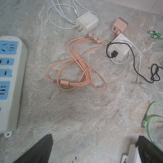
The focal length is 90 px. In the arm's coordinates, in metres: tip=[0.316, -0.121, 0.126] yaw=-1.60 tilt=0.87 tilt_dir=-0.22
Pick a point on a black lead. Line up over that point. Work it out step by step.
Black lead: pixel (115, 54)
Where the gripper would land: (82, 132)
Error right in the image ≈ 0.085 m
Error up in the image ≈ 0.196 m
Image right, in the arm's axes = (cos(yaw), sin(yaw)) = (cos(-1.60), sin(-1.60)) = (-0.029, -1.000)
Image up, in the arm's axes = (-sin(yaw), cos(yaw)) = (1.000, -0.029)
Move = error right × image right + error up × image up = 0.085 × (-0.029, -1.000) + 0.196 × (1.000, -0.029) = (0.194, -0.091) m
New position = tip + move = (0.316, -0.121) + (0.194, -0.091) = (0.510, -0.212) m
Length of the move = √(0.194² + (-0.091)²) = 0.214 m
Already lined up (within 0.02 m)? 0.214 ≥ 0.02, so no
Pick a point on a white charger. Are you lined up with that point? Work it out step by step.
White charger: pixel (86, 21)
Where the gripper would land: (82, 132)
Error right in the image ≈ -0.002 m
Error up in the image ≈ 0.285 m
Image right, in the arm's axes = (cos(yaw), sin(yaw)) = (cos(-1.60), sin(-1.60)) = (-0.029, -1.000)
Image up, in the arm's axes = (-sin(yaw), cos(yaw)) = (1.000, -0.029)
Move = error right × image right + error up × image up = -0.002 × (-0.029, -1.000) + 0.285 × (1.000, -0.029) = (0.285, -0.006) m
New position = tip + move = (0.316, -0.121) + (0.285, -0.006) = (0.601, -0.127) m
Length of the move = √(0.285² + (-0.006)²) = 0.285 m
Lined up (within 0.02 m)? 0.285 ≥ 0.02, so no
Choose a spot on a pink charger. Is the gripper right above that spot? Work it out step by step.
Pink charger: pixel (119, 26)
Where the gripper would land: (82, 132)
Error right in the image ≈ 0.108 m
Error up in the image ≈ 0.300 m
Image right, in the arm's axes = (cos(yaw), sin(yaw)) = (cos(-1.60), sin(-1.60)) = (-0.029, -1.000)
Image up, in the arm's axes = (-sin(yaw), cos(yaw)) = (1.000, -0.029)
Move = error right × image right + error up × image up = 0.108 × (-0.029, -1.000) + 0.300 × (1.000, -0.029) = (0.297, -0.117) m
New position = tip + move = (0.316, -0.121) + (0.297, -0.117) = (0.613, -0.238) m
Length of the move = √(0.297² + (-0.117)²) = 0.319 m
Lined up (within 0.02 m)? 0.319 ≥ 0.02, so no
